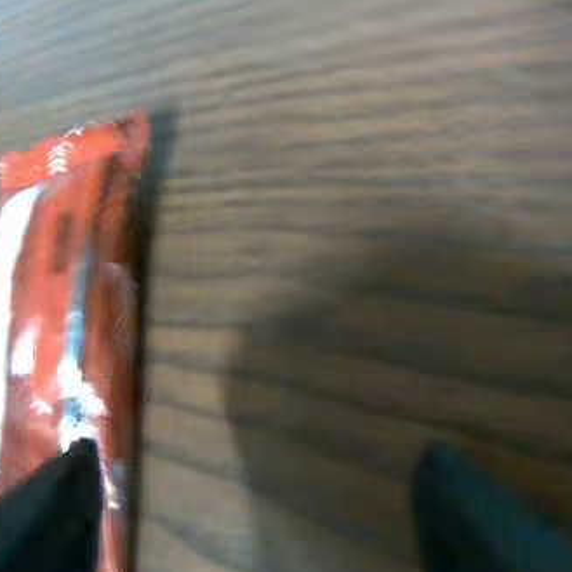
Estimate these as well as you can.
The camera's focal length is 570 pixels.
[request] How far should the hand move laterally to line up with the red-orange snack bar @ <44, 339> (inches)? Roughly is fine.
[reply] 2 in to the left.
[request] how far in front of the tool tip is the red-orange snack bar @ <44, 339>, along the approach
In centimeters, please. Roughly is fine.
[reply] Around 4 cm.
